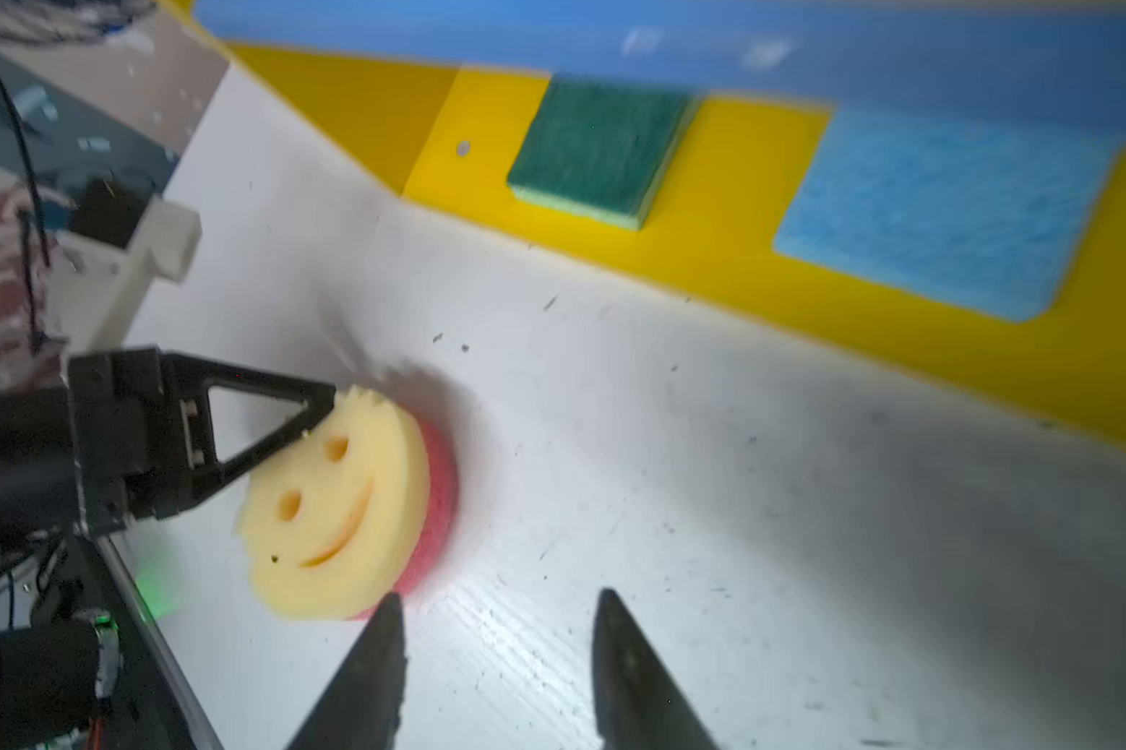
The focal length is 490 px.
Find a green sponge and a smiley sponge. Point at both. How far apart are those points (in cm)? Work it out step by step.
Green sponge: at (600, 142), depth ~ 22.0 cm
Smiley sponge: at (345, 516), depth ~ 21.4 cm
Difference across the image ~ 19.3 cm
Depth difference = 22.0 - 21.4 = 0.6 cm
Total distance = sqrt(difference across the image**2 + depth difference**2) = sqrt(19.3**2 + 0.6**2) = 19.3 cm
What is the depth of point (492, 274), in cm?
26.7
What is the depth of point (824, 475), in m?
0.177
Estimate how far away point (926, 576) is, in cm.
15.8
